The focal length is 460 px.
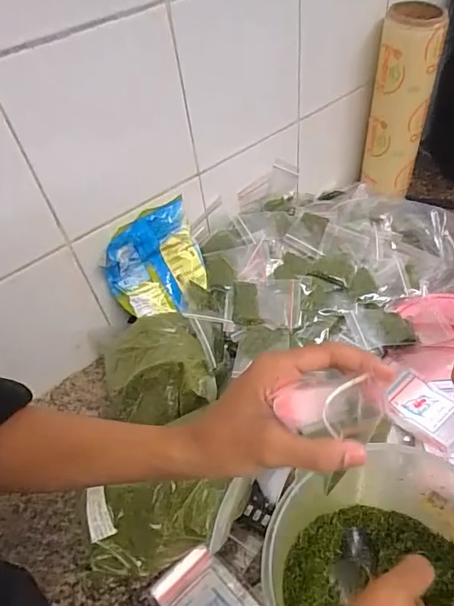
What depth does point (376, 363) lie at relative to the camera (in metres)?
0.301

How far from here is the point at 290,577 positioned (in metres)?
0.428

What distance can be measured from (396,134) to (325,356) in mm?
639

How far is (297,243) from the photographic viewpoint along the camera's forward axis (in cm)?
73.4

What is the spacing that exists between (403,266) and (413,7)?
371mm

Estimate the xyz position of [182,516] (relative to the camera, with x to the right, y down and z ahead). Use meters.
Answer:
(-0.043, 0.221, 0.465)

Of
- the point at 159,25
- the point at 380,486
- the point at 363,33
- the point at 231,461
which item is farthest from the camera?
the point at 363,33

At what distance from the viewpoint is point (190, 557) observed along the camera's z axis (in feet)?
1.663

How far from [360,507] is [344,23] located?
0.677 meters

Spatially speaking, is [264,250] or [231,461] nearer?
[231,461]

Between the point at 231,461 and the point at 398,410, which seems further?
the point at 398,410

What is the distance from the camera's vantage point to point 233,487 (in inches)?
18.89

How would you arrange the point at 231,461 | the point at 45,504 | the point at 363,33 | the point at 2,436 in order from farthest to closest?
the point at 363,33
the point at 45,504
the point at 2,436
the point at 231,461

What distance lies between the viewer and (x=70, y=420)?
1.230 ft

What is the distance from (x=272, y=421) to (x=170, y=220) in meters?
0.440

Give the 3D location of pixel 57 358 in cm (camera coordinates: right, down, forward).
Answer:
(-23.4, 8.7, 70.1)

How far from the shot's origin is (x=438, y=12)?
0.685 metres

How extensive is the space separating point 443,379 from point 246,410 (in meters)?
0.428

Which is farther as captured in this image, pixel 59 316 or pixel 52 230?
pixel 59 316

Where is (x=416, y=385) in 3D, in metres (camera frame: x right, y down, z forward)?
(0.266, 0.118, 0.607)

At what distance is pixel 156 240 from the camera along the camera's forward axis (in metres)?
0.667

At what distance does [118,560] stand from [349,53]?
771 millimetres

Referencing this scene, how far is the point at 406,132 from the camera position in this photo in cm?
79.8
